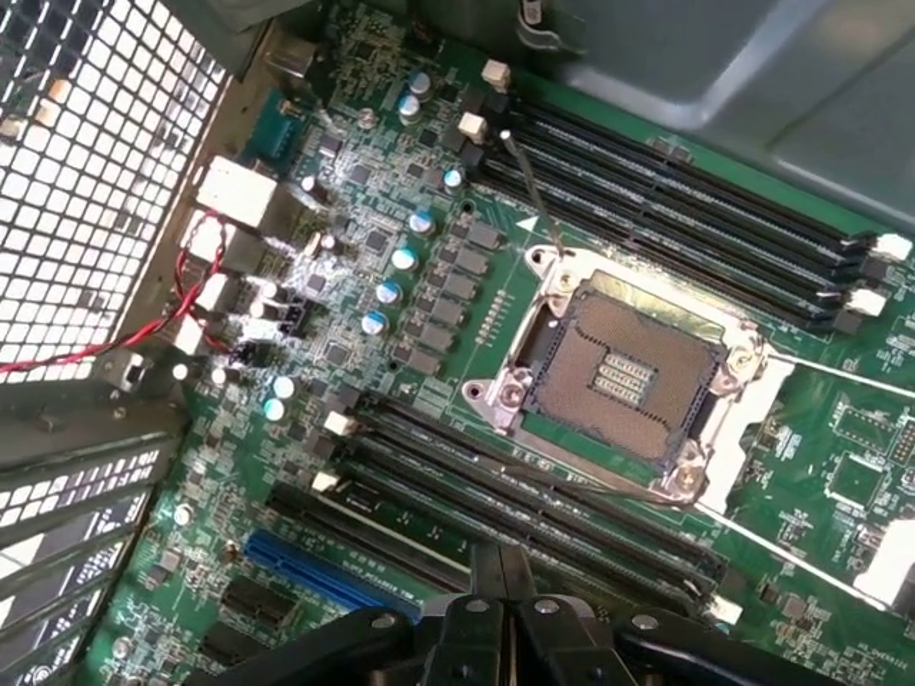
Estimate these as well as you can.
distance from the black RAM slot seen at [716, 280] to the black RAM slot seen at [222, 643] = 22.9 cm
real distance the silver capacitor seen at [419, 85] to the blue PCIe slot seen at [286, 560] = 18.4 cm
